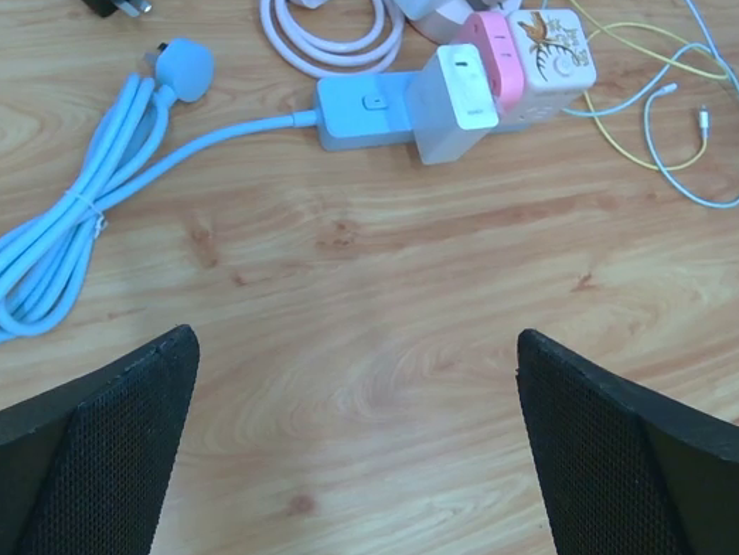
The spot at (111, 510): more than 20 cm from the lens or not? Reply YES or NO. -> NO
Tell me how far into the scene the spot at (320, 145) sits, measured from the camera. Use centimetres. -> Estimated at 38.1 cm.
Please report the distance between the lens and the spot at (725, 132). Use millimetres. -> 510 mm or so.
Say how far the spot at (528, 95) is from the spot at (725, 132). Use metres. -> Best guess: 0.281 m.
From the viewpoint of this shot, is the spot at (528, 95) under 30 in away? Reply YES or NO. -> YES
